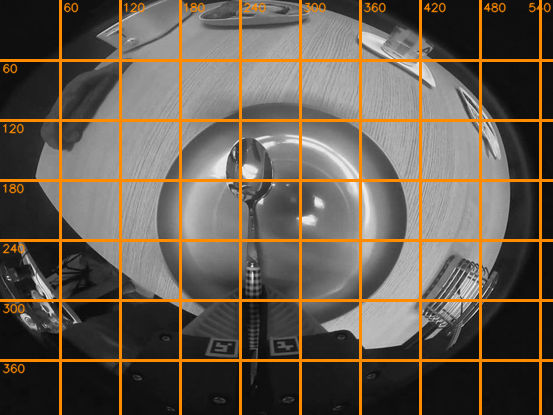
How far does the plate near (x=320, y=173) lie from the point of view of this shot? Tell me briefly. Estimated at 15.5 cm.
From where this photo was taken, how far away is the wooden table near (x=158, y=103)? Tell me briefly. I'd estimate 15.6 cm.
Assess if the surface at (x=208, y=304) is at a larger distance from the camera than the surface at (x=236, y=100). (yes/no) No.
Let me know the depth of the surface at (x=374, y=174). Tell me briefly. Estimated at 14.7 cm.
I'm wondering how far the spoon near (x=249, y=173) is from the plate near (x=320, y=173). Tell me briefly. Best guess: 5.9 cm.
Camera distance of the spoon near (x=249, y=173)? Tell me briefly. Somewhere near 14.4 cm.
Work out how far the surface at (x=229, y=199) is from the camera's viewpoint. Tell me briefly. Maybe 15.3 cm.
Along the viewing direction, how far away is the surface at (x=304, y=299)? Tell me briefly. Depth: 15.4 cm.
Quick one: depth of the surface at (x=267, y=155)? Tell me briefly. It's 14.7 cm away.
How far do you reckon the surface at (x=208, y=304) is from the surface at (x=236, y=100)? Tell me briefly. About 22.0 cm.
